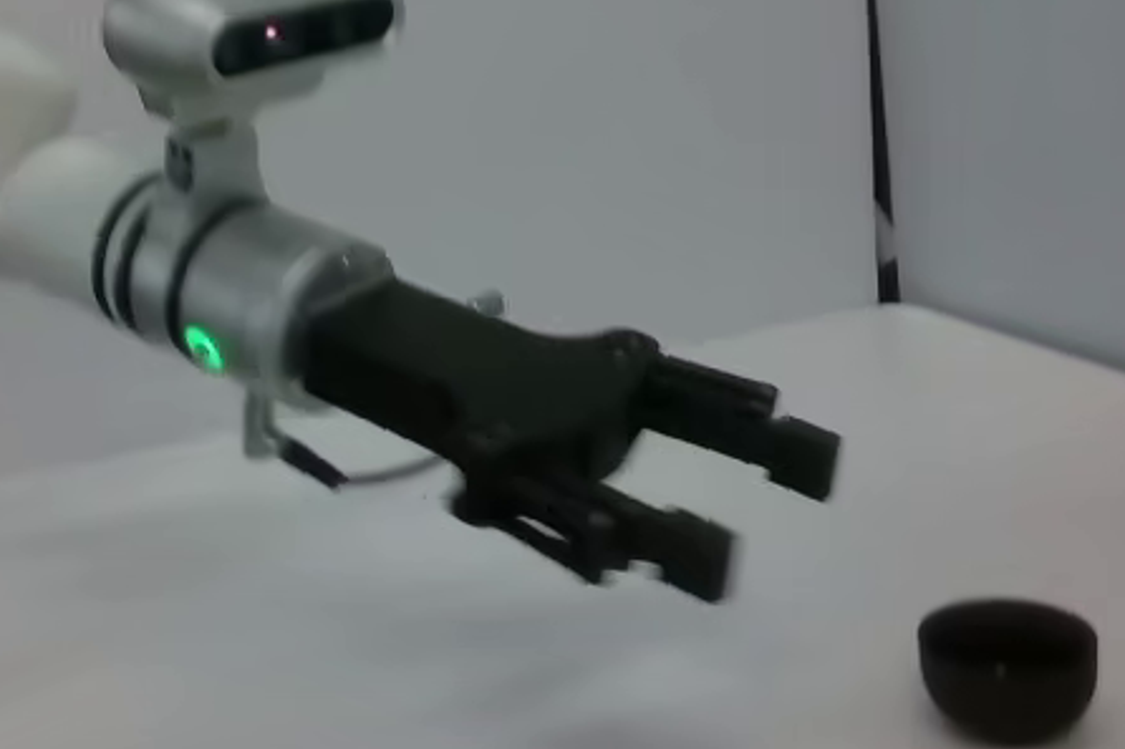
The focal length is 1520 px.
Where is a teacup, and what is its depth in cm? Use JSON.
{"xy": [1007, 669], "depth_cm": 45.8}
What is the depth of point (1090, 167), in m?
0.793
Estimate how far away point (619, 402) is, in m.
0.449
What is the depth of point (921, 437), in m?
0.731
